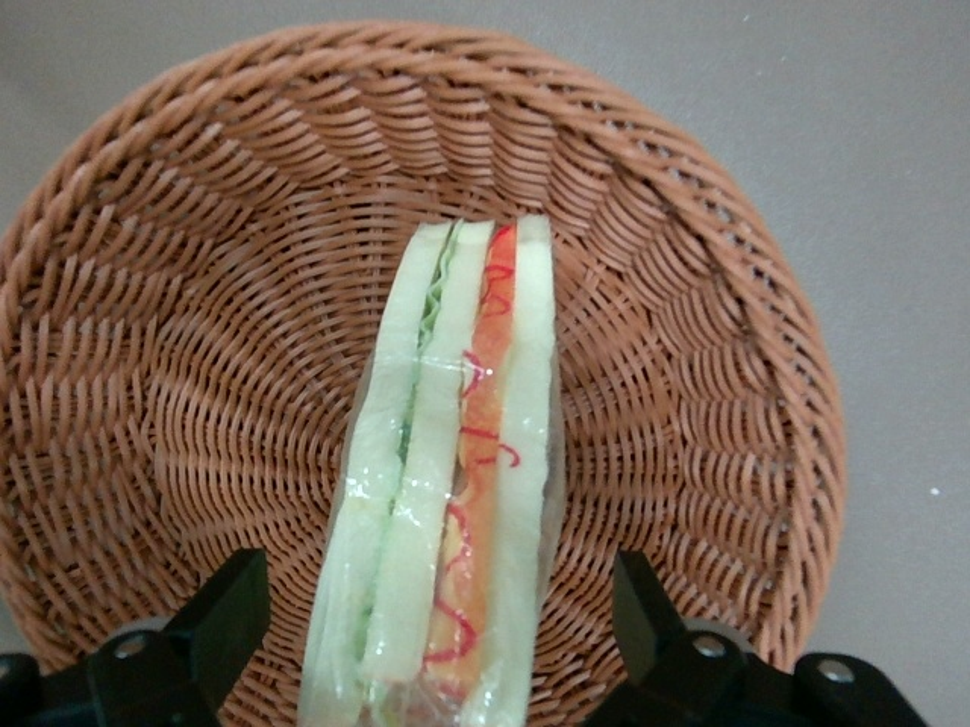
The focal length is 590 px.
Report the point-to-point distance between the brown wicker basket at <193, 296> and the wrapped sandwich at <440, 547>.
6.3 in
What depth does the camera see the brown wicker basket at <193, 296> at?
9.0 in
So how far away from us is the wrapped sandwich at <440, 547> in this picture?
5.1 in
